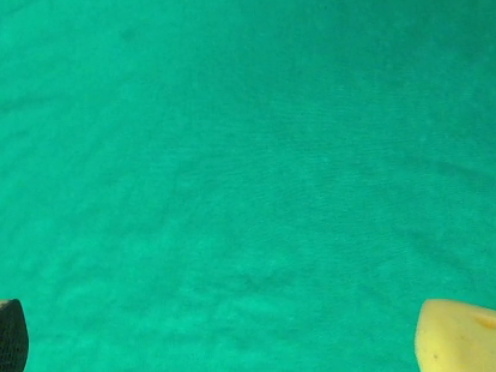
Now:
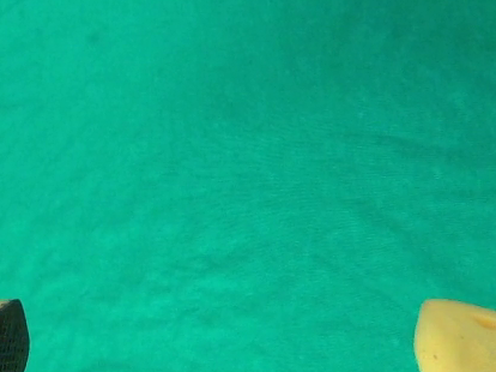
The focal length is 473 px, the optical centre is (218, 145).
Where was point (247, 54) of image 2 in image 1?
[296, 63]
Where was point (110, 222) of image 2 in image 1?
[141, 230]
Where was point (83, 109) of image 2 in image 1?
[114, 109]
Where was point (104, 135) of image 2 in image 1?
[137, 138]
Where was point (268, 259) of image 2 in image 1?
[312, 284]
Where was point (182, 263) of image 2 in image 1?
[217, 279]
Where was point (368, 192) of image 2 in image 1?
[426, 223]
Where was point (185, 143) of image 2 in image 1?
[224, 154]
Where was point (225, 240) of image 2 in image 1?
[265, 260]
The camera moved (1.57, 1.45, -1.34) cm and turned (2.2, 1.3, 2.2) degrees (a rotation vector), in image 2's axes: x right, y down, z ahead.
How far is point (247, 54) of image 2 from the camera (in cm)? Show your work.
Match in image 1: (296, 63)
Lens distortion: small
With the camera's turn undone = (296, 63) rotated by (-2.2, -1.3, -2.2) degrees = (282, 79)
Disparity in x = 282 − 247 = 35 px
Pixels from centre = 282 − 218 = 64 px
Depth = (focal length × move right − pixels from centre × move ahead) ÷ disparity = (473 × 1.57 − 64 × (-1.34)) ÷ 35 = (742.61 − (-85.76)) ÷ 35 = 828.37 ÷ 35 = 23.7 cm
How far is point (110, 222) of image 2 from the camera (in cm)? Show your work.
Match in image 1: (141, 230)
Lens distortion: small
With the camera's turn undone = (141, 230) rotated by (-2.2, -1.3, -2.2) degrees = (133, 252)
Disparity in y = 252 − 222 = 30 px
Pixels from centre = 252 − 145 = 107 px
Depth = (focal length × move down − pixels from centre × move ahead) ÷ disparity = (473 × 1.45 − 107 × (-1.34)) ÷ 30 = (685.85 − (-143.38)) ÷ 30 = 829.23 ÷ 30 = 27.6 cm
